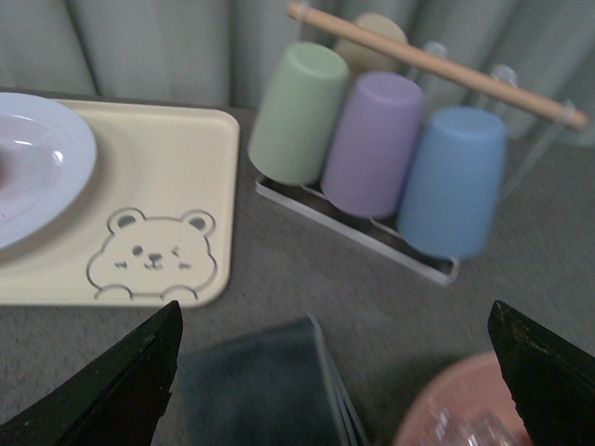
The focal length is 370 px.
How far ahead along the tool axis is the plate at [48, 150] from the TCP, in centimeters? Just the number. 33.2
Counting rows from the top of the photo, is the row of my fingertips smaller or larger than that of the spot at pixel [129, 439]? smaller
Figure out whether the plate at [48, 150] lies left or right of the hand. left
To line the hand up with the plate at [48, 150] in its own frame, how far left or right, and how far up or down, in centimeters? left 29.5 and down 6.5
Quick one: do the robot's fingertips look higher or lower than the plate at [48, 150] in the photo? lower
